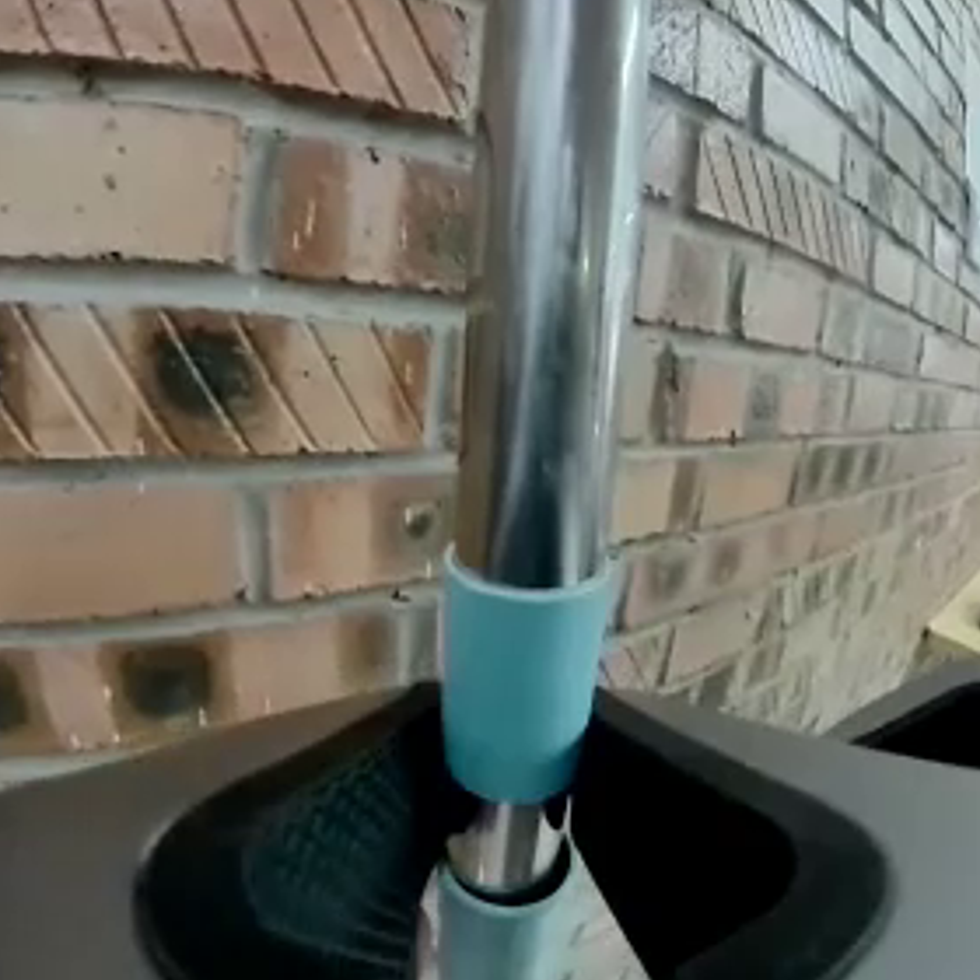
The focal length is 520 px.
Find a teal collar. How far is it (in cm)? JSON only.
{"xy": [519, 684], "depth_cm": 7.4}
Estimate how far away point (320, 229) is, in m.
0.166
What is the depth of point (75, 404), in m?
0.139
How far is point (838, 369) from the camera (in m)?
0.377
